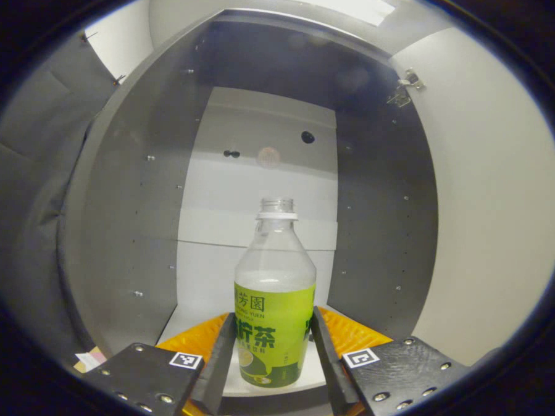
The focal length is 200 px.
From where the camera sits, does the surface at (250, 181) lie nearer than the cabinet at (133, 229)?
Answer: no
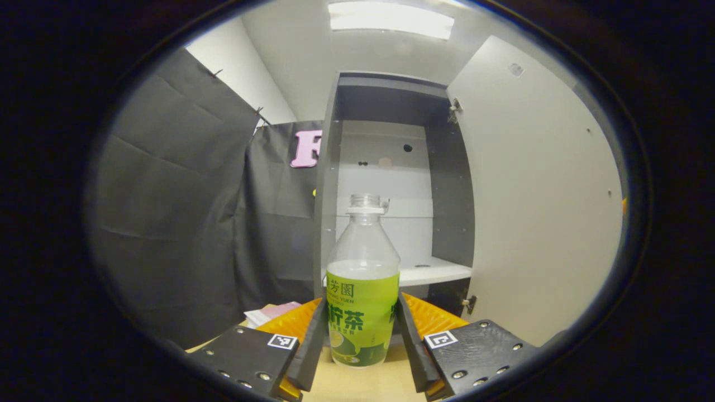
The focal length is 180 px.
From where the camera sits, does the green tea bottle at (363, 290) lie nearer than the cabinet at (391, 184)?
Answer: yes
